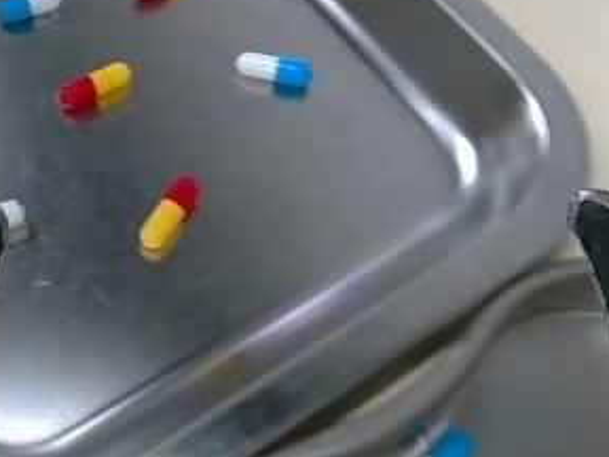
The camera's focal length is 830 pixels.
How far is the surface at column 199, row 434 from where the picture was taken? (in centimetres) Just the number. 17.4
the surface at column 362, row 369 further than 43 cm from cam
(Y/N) N.
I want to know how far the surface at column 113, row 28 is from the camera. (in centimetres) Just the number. 25.2
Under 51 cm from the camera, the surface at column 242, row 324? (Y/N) Y.
